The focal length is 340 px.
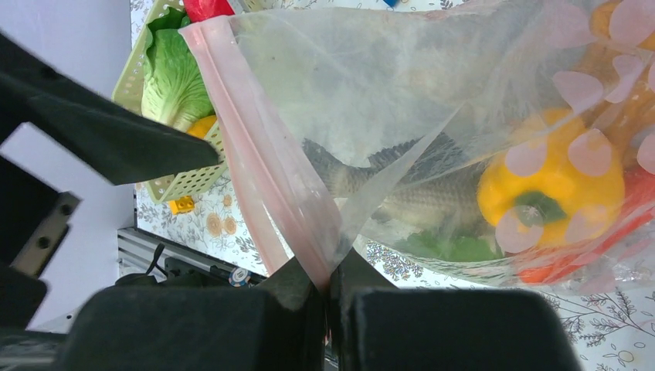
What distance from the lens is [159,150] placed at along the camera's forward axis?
16.5 centimetres

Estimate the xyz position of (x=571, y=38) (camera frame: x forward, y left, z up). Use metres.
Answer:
(0.257, -0.187, 0.117)

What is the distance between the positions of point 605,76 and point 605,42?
0.027 metres

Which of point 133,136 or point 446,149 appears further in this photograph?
point 446,149

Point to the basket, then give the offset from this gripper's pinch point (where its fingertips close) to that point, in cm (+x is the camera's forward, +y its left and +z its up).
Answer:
(189, 185), offset (34.7, 20.9, 2.3)

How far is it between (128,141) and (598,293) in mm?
350

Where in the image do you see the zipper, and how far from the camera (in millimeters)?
(263, 154), 97 millimeters

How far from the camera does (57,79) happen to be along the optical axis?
0.151m

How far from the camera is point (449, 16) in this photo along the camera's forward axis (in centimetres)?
30.0

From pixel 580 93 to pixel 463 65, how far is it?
89 mm

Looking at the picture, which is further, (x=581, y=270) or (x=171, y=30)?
(x=171, y=30)

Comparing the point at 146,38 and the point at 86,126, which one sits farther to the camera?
the point at 146,38

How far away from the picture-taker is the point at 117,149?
0.165 metres

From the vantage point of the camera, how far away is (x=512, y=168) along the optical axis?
0.228 metres

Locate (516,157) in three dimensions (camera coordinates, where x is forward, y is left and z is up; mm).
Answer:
(230, -129, 22)

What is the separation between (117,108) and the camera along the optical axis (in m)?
0.155

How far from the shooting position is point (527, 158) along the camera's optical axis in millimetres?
226

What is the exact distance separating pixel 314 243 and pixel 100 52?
2.607 feet

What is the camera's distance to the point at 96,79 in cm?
67.1
